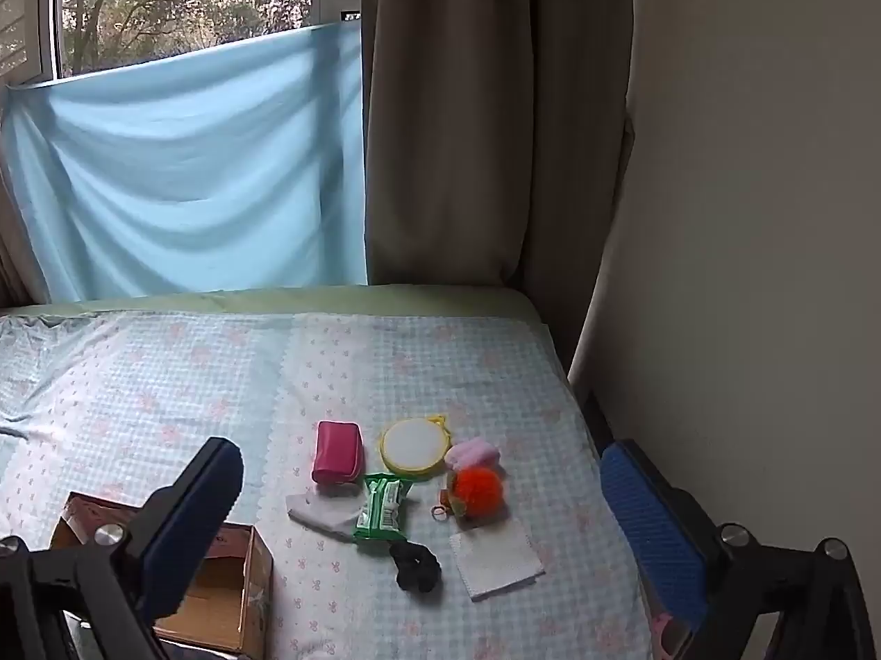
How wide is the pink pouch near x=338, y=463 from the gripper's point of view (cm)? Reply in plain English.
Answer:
To fit around the pink pouch near x=338, y=463, the fingers should spread 7 cm.
